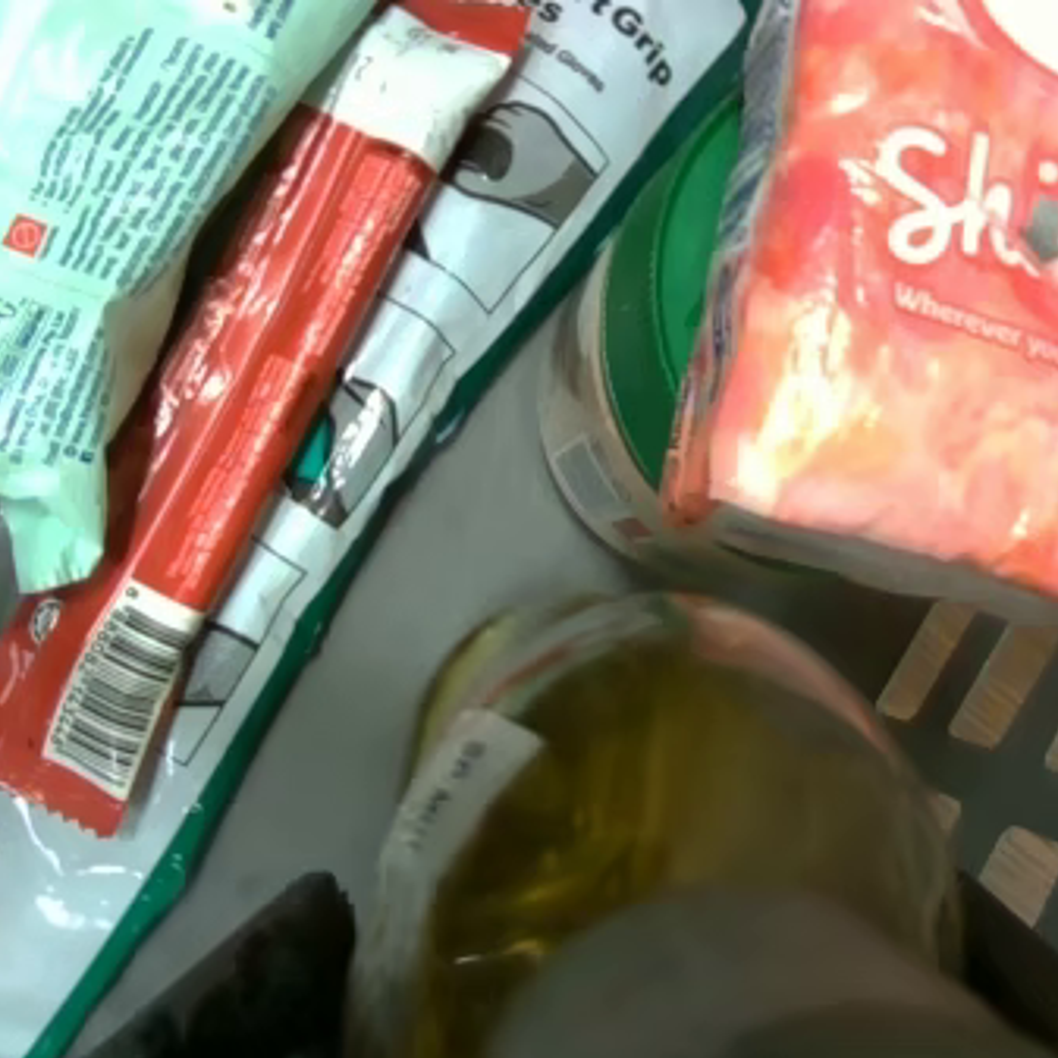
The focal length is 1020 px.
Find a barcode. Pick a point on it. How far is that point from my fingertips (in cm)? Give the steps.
Where the fingertips would meet: at (630, 928), depth: about 9.5 cm
Barcode: at (124, 679), depth: about 16.2 cm
Forward = object depth - fingertip depth = 16.2 - 9.5 = 6.7 cm
Right of the fingertips: about -8.1 cm
Down from the fingertips: about -1.6 cm
Straight-line distance = sqrt(forward^2 + right^2 + down^2) = sqrt(6.7^2 + (-8.1)^2 + (-1.6)^2) = 10.6 cm
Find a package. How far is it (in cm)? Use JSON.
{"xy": [962, 372], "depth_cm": 9.8}
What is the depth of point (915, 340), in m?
0.097
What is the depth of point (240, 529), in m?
0.165
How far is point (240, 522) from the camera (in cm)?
16.5
